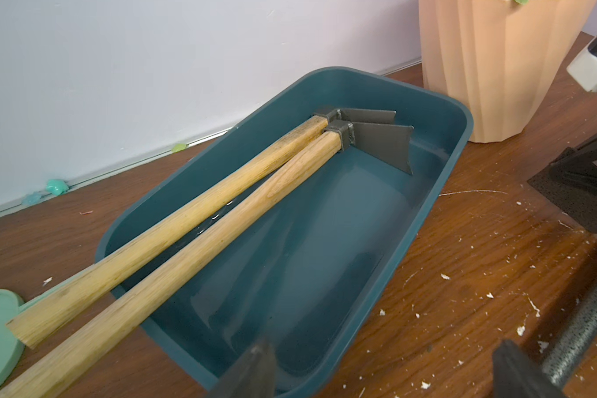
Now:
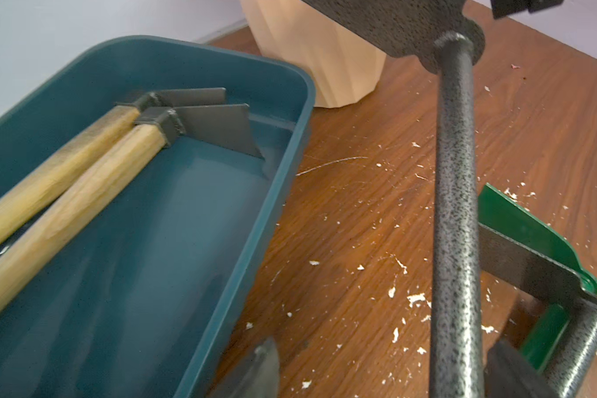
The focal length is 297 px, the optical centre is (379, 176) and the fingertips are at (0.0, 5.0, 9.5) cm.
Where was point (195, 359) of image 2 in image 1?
[356, 315]
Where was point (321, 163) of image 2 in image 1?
[461, 189]
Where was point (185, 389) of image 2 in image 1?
[345, 338]
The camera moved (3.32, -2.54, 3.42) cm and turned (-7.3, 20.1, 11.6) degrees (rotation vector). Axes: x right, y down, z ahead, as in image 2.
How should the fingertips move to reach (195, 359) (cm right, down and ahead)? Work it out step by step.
In image 1: (356, 315)
Lens distortion: small
Corrected for the turn = (356, 315) rotated by (7.3, -20.1, -11.6) degrees = (275, 292)
Disparity in x = 275 - 195 = 80 px
Pixels from centre = 275 - 379 = -104 px
Depth = (focal length × move right - pixels from centre × move ahead) / disparity = (297 × 3.32 - (-104) × 3.42) / 80 = (986.04 - (-355.68)) / 80 = 1341.72 / 80 = 16.8 cm
Right of the camera ≈ -10.4 cm
Down from the camera ≈ 9.6 cm
From the fingertips = (right, down, depth) - fingertips = (-10.4, 9.6, 16.8) - (0.0, 5.0, 9.5) = (-10.4, 4.6, 7.3) cm
Between the fingers? no
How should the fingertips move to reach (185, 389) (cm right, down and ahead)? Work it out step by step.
In image 1: (345, 338)
Lens distortion: small
Corrected for the turn = (345, 338) rotated by (7.3, -20.1, -11.6) degrees = (269, 317)
Disparity in x = 269 - 185 = 84 px
Pixels from centre = 269 - 379 = -110 px
Depth = (focal length × move right - pixels from centre × move ahead) / disparity = (297 × 3.32 - (-110) × 3.42) / 84 = (986.04 - (-376.2)) / 84 = 1362.24 / 84 = 16.2 cm
Right of the camera ≈ -10.7 cm
Down from the camera ≈ 10.8 cm
From the fingertips = (right, down, depth) - fingertips = (-10.7, 10.8, 16.2) - (0.0, 5.0, 9.5) = (-10.7, 5.8, 6.7) cm
Between the fingers? no
